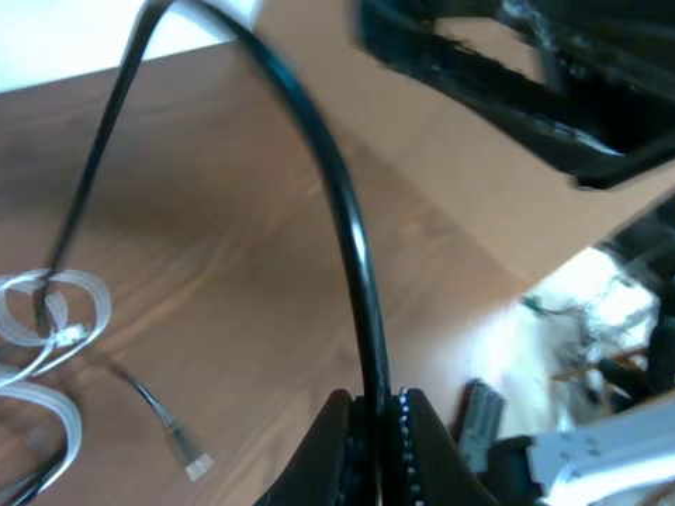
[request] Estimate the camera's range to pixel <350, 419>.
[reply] Approx. 3.2 inches.
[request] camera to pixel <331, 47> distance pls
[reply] Approx. 35.2 inches.
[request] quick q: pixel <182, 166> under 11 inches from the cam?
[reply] No.
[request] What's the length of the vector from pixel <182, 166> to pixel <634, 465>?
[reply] Approx. 25.5 inches.
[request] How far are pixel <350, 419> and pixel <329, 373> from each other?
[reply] Approx. 20.7 inches.
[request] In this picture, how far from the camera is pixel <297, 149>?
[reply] Approx. 33.2 inches.
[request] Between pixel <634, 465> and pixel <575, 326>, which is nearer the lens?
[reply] Pixel <634, 465>.
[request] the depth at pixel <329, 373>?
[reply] Approx. 23.3 inches.
